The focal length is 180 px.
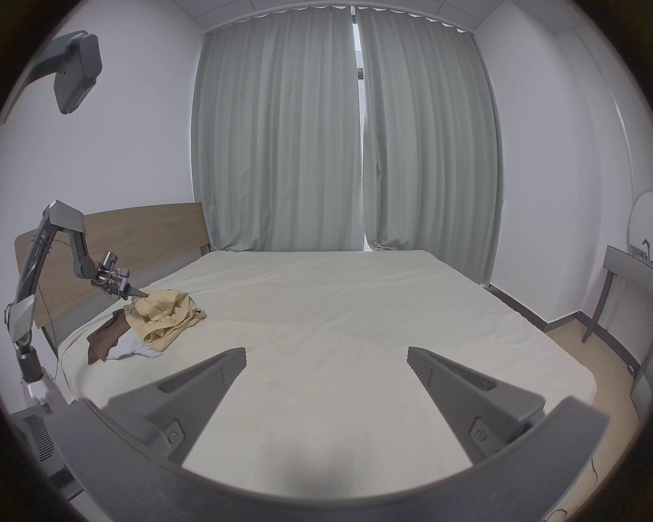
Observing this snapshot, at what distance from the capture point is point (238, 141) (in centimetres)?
121.5

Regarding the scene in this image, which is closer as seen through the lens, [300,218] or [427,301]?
[427,301]

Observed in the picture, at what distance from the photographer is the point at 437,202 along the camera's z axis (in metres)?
1.286

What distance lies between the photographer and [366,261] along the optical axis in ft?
3.830

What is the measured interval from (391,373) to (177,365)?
0.565 meters

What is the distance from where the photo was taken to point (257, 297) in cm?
73.4

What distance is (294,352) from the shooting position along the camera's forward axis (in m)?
0.440

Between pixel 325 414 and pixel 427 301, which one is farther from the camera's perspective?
pixel 427 301

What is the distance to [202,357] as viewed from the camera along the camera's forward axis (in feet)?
1.303

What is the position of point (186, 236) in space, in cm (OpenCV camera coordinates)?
(-114.3, -20.9, 121.0)

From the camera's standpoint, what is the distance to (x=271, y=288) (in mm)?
816

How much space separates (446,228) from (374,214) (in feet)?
2.165

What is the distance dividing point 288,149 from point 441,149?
125.7 cm

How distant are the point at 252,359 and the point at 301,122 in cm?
152.2

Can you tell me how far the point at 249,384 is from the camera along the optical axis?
1.104 ft

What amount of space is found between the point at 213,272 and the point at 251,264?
25.9 centimetres

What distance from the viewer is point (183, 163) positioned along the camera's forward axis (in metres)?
1.172

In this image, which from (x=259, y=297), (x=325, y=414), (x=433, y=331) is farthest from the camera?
(x=259, y=297)

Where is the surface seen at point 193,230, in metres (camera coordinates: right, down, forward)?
(-1.142, -0.268, 1.285)

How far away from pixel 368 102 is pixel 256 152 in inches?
38.39

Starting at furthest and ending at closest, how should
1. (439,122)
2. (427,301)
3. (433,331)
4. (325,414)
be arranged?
(439,122), (427,301), (433,331), (325,414)

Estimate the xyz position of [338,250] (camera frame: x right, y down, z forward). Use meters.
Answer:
(0.107, -0.093, 1.509)

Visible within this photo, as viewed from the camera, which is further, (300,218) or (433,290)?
(300,218)
